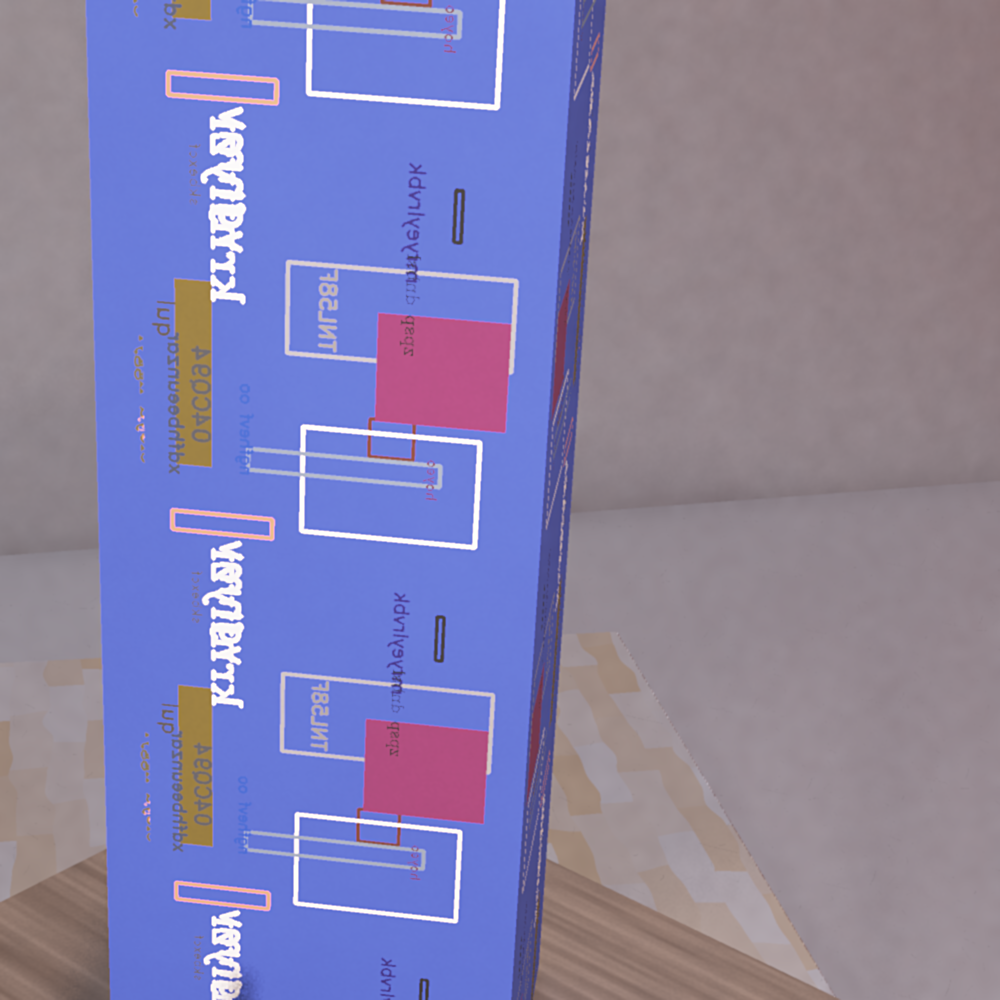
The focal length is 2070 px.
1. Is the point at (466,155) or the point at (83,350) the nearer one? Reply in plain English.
Between the point at (466,155) and the point at (83,350), the lens is nearest to the point at (466,155).
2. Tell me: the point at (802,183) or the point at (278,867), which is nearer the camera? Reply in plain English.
Comparing how far the point at (802,183) and the point at (278,867) are from the camera, the nearer is the point at (278,867).
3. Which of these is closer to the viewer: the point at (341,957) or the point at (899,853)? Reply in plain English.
Of the point at (341,957) and the point at (899,853), the shallower in depth is the point at (341,957).
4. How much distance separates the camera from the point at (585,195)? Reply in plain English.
The depth of the point at (585,195) is 0.350 metres.
